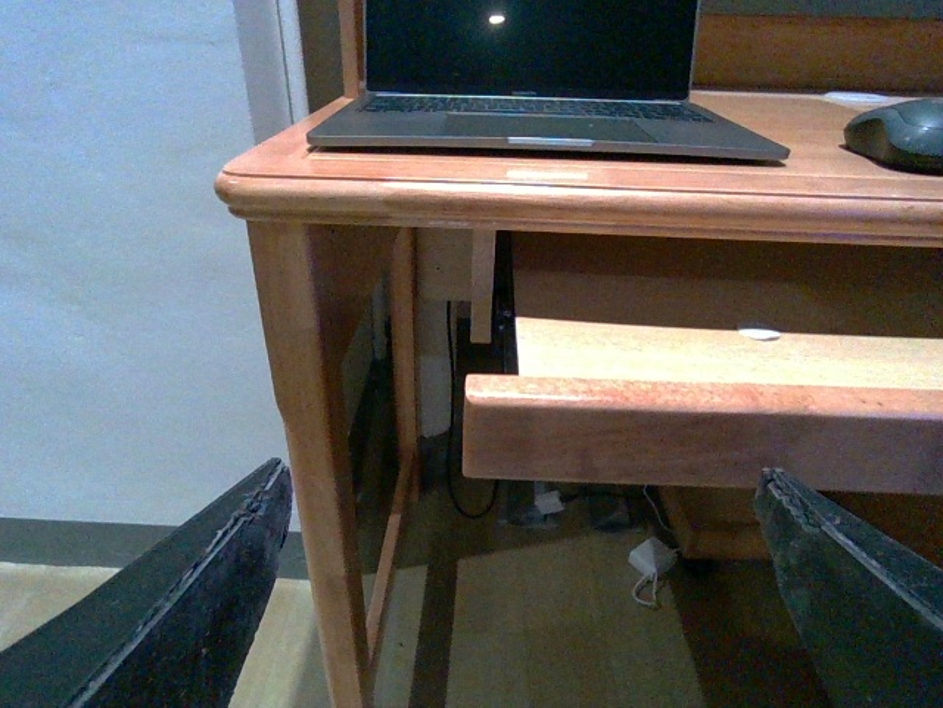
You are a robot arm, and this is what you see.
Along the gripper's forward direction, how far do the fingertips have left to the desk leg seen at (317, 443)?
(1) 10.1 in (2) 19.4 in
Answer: 1
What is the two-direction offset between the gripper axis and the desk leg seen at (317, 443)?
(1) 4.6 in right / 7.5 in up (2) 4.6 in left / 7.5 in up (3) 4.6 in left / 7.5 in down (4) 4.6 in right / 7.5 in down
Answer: 3
